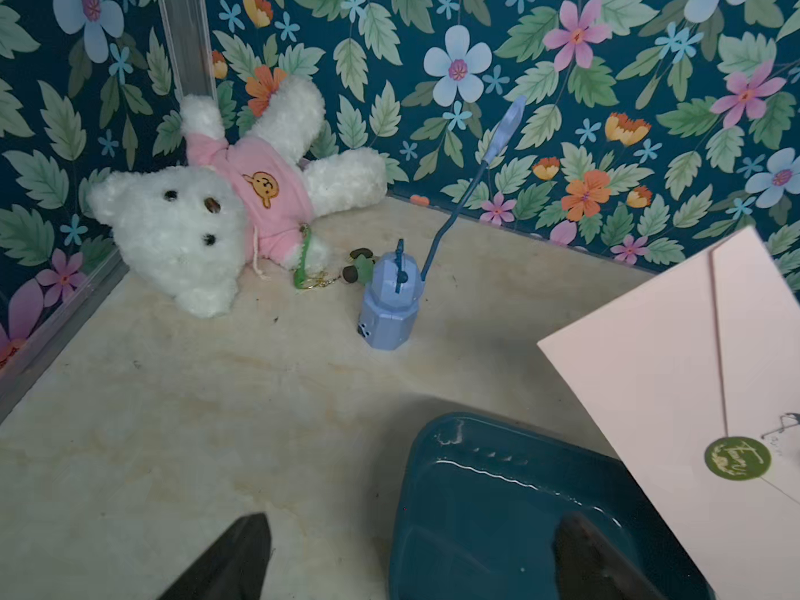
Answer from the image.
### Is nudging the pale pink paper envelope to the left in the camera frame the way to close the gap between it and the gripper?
Yes

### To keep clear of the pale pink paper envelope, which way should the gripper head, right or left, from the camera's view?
Left

